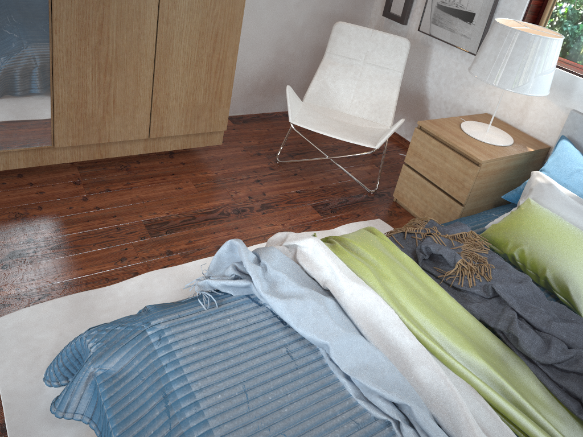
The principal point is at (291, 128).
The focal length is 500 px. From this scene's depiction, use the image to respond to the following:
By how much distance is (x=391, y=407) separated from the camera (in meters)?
1.27

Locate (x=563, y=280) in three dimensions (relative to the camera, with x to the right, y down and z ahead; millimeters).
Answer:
(998, 560, 1825)

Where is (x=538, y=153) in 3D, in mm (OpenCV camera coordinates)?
(1312, 135, 2635)

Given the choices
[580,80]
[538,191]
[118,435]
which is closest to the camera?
[118,435]

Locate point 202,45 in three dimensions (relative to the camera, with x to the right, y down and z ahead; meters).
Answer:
(-0.44, -0.41, 2.45)

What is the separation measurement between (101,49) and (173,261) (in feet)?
3.20

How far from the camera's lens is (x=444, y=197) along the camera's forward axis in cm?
254

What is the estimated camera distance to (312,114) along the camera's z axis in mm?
3016

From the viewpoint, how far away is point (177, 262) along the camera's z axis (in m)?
2.09

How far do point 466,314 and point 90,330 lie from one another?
1160mm

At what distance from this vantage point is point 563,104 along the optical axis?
2631mm

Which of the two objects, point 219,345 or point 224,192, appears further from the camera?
point 224,192

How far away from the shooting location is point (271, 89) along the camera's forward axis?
358 centimetres

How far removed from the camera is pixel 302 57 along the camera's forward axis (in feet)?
11.8

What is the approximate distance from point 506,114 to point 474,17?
2.01 ft

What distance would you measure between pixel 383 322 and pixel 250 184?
4.46 feet

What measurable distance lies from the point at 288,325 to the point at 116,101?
4.50 feet

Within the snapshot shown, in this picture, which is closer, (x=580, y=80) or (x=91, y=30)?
(x=91, y=30)

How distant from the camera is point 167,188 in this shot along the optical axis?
8.40 feet

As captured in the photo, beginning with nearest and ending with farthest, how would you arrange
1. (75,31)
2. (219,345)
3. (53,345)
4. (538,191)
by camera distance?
(219,345)
(53,345)
(75,31)
(538,191)

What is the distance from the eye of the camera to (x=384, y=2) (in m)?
3.64

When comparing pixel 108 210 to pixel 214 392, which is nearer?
pixel 214 392

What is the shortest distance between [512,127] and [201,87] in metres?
1.76
